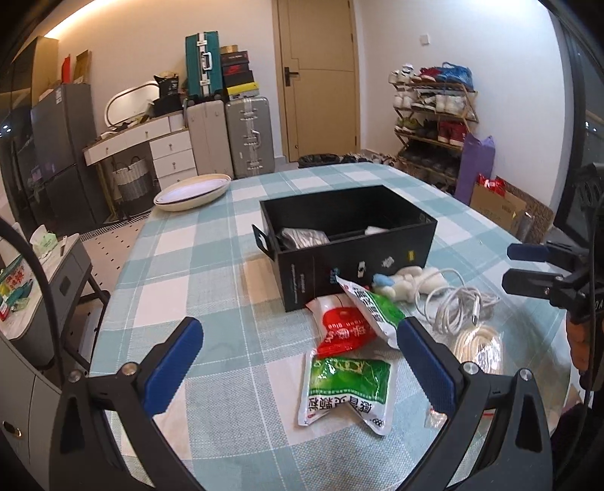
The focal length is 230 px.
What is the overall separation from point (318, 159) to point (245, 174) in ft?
2.348

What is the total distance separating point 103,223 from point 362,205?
229.3cm

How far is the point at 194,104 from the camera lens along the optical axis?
1.404 m

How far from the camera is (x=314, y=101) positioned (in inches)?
81.51

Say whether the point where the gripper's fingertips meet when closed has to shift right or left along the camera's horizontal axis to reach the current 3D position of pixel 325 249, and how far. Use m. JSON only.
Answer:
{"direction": "right", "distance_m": 0.021}

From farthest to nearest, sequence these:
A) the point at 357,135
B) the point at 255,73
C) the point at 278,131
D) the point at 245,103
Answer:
1. the point at 357,135
2. the point at 278,131
3. the point at 255,73
4. the point at 245,103

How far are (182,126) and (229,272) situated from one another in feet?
5.809

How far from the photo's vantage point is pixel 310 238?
27.8cm

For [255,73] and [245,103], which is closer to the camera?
[245,103]

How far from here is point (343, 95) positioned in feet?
6.930

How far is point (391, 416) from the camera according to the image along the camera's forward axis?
0.133m

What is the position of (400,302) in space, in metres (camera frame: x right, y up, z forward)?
(0.107, -0.055, 0.229)

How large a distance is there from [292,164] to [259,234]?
2.247 m

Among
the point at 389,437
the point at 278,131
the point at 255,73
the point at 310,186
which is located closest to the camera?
the point at 389,437

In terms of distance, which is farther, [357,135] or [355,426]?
[357,135]

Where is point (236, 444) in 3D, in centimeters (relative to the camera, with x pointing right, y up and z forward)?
(-4.7, -14.2, 12.1)

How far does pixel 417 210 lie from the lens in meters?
0.248

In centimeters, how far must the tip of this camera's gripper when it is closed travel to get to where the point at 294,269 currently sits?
7.2

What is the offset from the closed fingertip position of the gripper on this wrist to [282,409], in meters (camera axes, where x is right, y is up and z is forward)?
(-0.014, -0.087, 0.017)

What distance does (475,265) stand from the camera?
265 millimetres

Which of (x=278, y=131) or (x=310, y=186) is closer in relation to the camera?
(x=310, y=186)

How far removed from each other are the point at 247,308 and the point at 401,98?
6.019ft

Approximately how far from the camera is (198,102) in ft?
4.632

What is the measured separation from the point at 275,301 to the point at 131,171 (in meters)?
1.933

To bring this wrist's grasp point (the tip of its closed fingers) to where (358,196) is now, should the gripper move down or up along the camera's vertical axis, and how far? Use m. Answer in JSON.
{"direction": "up", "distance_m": 0.111}

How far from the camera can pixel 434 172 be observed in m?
1.394

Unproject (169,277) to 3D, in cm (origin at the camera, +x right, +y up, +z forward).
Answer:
(-18.1, -3.6, 28.2)
